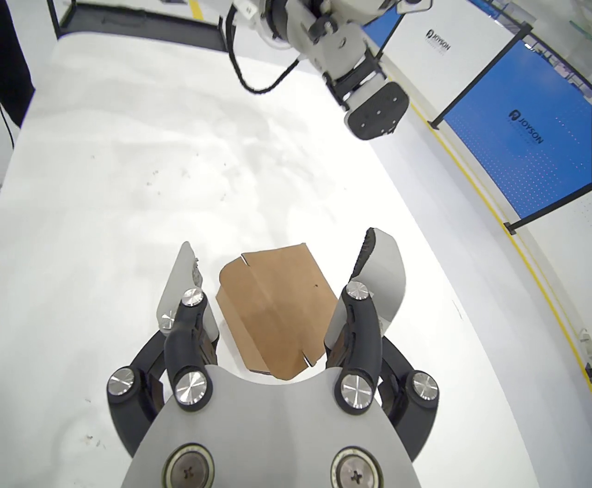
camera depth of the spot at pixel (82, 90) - 31 centimetres
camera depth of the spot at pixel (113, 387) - 7 centimetres
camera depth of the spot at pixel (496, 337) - 125 centimetres
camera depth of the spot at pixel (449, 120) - 220 centimetres
